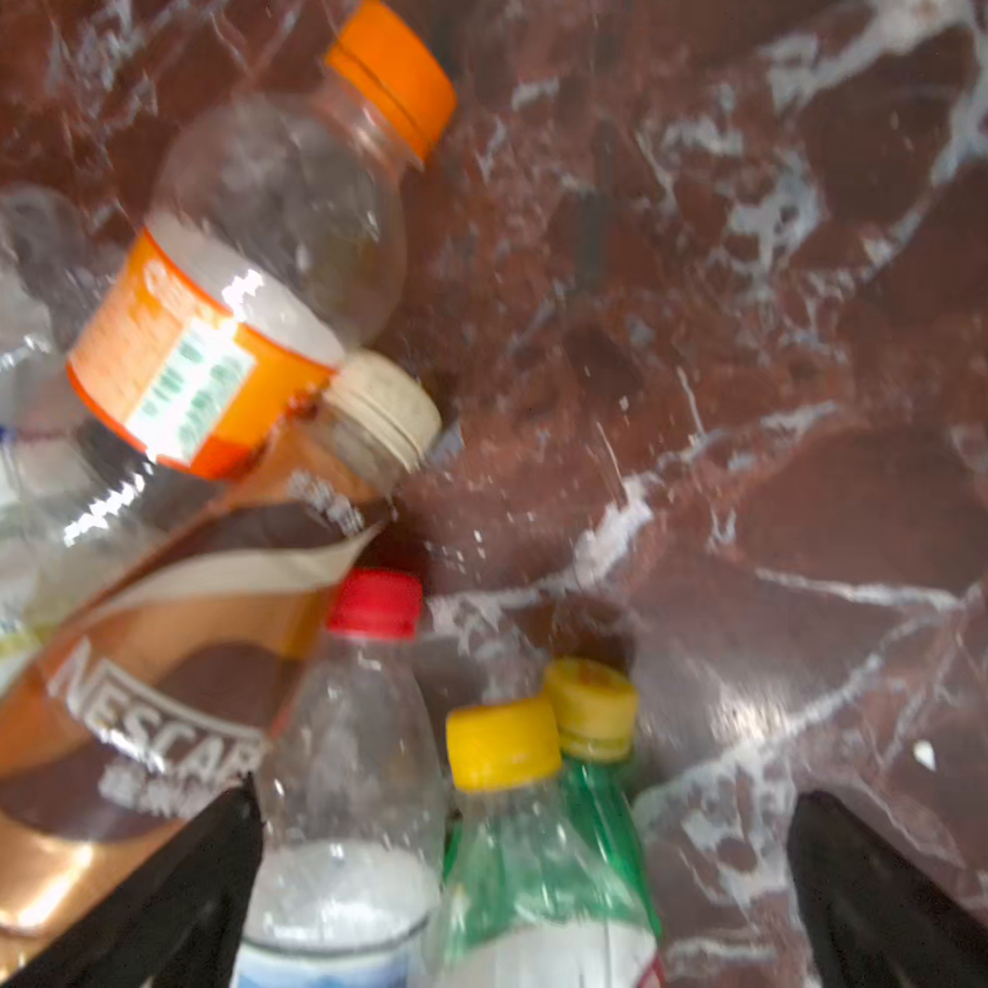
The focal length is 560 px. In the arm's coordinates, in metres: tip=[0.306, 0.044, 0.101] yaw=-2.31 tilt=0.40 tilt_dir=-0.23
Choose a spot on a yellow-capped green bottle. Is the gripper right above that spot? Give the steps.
Yellow-capped green bottle: at (518, 847)
Going straight down, the gripper lands at: (568, 622)
Error right in the picture: about -0.008 m
Error up in the picture: about -0.043 m
Picture right, in the arm's axes = (cos(yaw), sin(yaw)) = (cos(-2.31), sin(-2.31)) = (-0.674, -0.739)
Picture up, in the arm's axes = (-sin(yaw), cos(yaw)) = (0.739, -0.674)
Move = error right * picture right + error up * picture up = -0.008 * (-0.674, -0.739) + (-0.043) * (0.739, -0.674) = (-0.026, 0.035) m
New position = tip + move = (0.306, 0.044) + (-0.026, 0.035) = (0.280, 0.079) m
Length of the move = sqrt((-0.026)^2 + 0.035^2) = 0.044 m
Lined up (within 0.02 m)? 0.044 >= 0.02, so no
